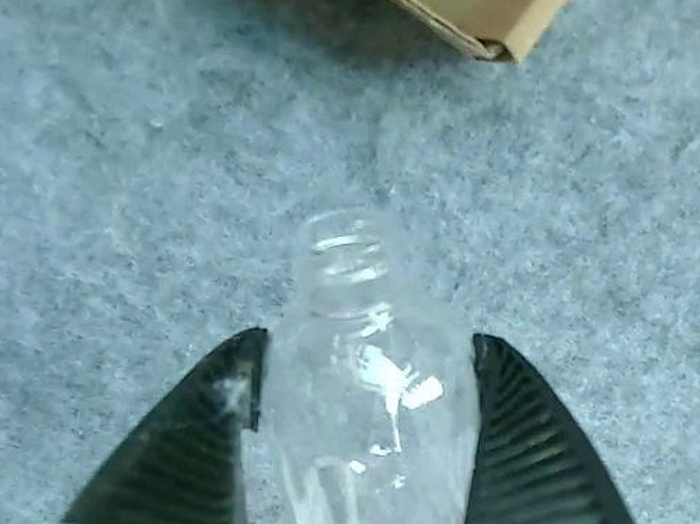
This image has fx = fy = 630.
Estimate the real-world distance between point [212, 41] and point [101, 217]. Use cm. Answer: 5.9 cm.
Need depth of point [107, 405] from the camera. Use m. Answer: 0.200 m.
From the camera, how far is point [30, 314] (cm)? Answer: 19.1 cm.
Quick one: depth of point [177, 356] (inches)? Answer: 7.7 in.
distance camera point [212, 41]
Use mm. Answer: 171 mm.
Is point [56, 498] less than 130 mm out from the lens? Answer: No.
